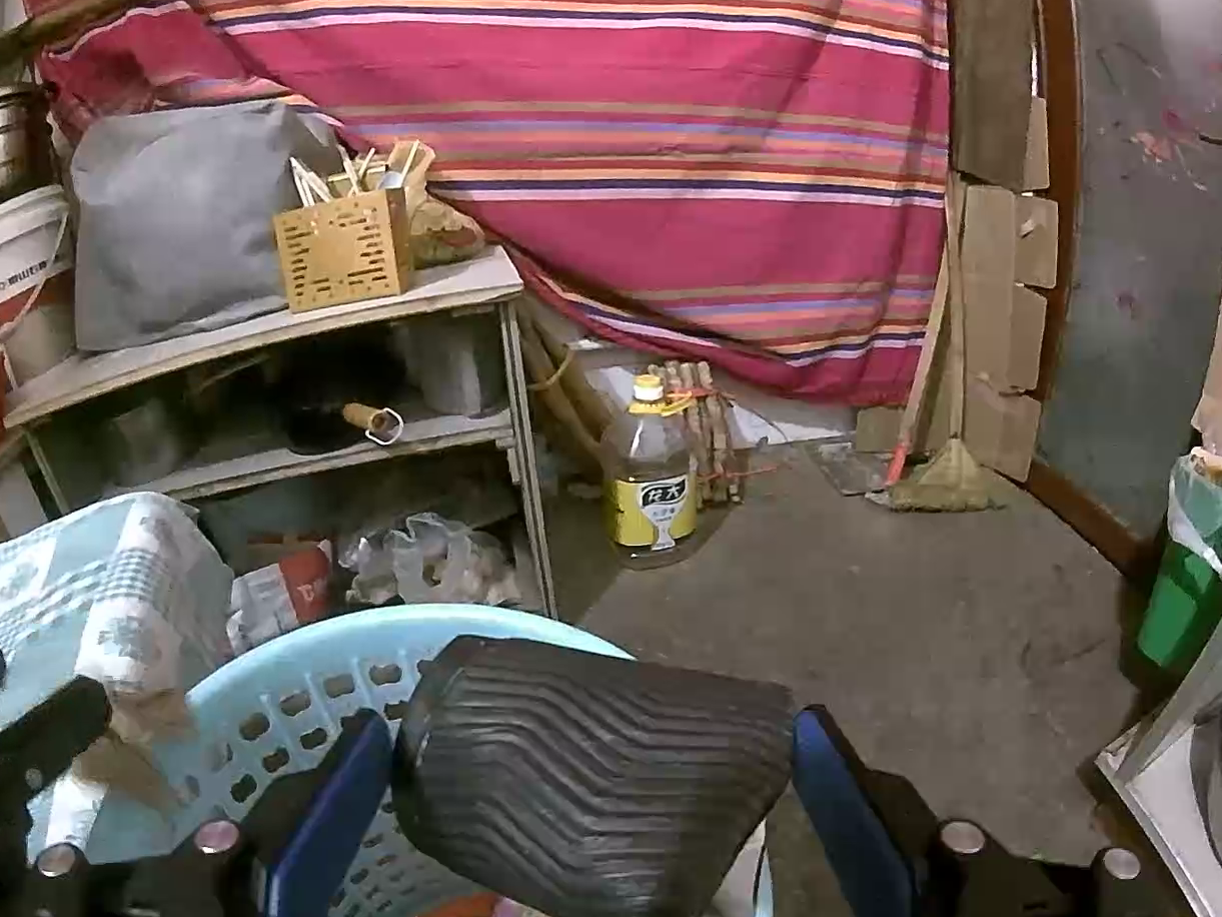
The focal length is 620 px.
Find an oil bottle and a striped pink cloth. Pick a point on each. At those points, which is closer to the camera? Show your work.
Oil bottle: at (648, 490), depth ≈ 101.9 cm
Striped pink cloth: at (687, 96), depth ≈ 85.2 cm
Depths: 85.2 < 101.9
Closer: striped pink cloth
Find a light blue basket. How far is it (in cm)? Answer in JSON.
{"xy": [270, 711], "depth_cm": 25.0}
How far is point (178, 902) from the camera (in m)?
0.053
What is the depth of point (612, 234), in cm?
97.6
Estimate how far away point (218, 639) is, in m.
0.421
